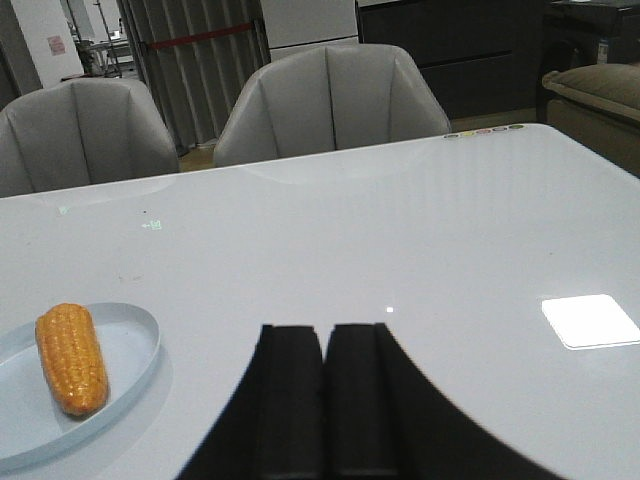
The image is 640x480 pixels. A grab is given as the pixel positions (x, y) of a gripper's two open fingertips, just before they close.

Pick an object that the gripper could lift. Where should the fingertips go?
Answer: [[35, 385], [116, 351]]

